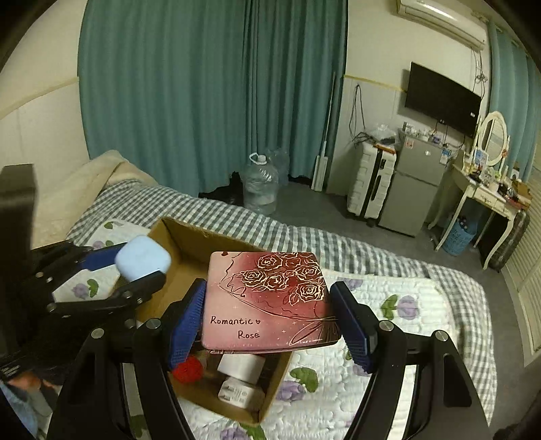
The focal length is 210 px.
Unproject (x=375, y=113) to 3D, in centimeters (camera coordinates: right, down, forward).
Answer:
(88.7, -96.1, 140.5)

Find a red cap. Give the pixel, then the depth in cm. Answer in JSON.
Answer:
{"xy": [188, 371], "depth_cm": 17.5}

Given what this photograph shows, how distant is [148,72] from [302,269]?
4.344 ft

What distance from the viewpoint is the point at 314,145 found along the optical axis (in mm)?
1856

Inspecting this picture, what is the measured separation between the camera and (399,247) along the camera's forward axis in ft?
4.568

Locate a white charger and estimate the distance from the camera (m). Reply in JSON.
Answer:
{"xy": [238, 391], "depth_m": 0.171}

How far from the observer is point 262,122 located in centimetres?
189.7

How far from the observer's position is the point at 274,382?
0.552ft

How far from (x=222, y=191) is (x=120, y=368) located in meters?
1.842

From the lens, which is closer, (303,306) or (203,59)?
(303,306)

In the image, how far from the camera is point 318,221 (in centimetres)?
163.2

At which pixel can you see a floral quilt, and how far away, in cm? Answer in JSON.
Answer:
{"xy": [421, 324], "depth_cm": 24.0}

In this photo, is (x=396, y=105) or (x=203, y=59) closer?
(x=203, y=59)

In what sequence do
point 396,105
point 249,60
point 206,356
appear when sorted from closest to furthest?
1. point 206,356
2. point 396,105
3. point 249,60

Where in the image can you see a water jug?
(260, 190)

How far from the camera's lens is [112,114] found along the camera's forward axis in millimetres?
730

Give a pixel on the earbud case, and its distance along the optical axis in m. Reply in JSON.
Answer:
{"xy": [142, 259], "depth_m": 0.162}

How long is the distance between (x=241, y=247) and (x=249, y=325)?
0.542ft

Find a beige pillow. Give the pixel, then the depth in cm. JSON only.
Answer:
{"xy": [101, 183], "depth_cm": 51.6}

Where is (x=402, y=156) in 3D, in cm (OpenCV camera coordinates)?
(92.5, -49.6, 119.0)

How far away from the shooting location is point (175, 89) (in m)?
1.015

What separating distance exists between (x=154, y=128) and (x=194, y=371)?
1.290 metres

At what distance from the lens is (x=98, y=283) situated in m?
0.288
